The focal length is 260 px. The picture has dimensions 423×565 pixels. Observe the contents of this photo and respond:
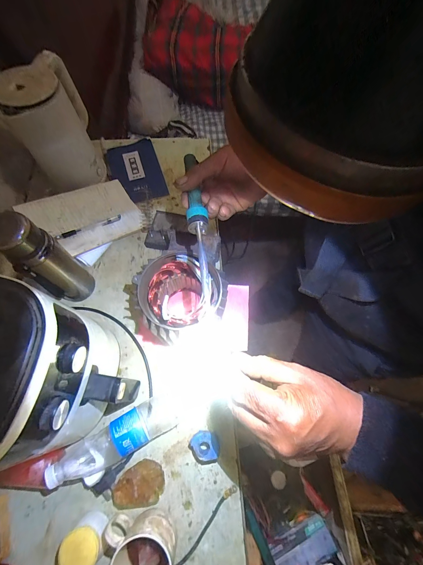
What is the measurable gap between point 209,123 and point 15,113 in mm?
903

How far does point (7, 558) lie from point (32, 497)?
0.080 m

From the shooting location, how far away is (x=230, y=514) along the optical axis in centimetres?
44.3

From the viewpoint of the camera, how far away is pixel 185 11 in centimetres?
108.0

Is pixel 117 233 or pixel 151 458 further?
pixel 117 233

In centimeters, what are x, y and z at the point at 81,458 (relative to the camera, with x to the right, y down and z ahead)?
(-21.9, 29.6, 43.4)

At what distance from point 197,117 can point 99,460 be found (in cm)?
132.0

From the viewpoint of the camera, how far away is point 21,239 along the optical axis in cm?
38.1

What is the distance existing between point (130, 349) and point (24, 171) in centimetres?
53.6

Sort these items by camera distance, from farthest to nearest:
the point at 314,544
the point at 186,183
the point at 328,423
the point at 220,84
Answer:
the point at 220,84, the point at 314,544, the point at 186,183, the point at 328,423

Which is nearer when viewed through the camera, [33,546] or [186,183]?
[186,183]

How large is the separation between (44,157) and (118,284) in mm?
320

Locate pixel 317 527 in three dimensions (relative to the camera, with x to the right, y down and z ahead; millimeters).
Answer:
(214, 493, 518)

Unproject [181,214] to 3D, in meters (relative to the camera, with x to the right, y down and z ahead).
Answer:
(-0.078, -0.174, 0.662)

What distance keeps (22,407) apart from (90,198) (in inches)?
19.65

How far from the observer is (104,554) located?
415mm

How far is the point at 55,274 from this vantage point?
0.471m

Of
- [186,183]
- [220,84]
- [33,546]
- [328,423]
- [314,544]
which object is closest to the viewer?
[328,423]

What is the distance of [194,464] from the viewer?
1.538ft

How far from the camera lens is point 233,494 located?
17.89 inches

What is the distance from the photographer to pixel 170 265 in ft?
1.498

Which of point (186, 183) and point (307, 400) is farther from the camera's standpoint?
point (186, 183)

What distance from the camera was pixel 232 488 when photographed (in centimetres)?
45.5
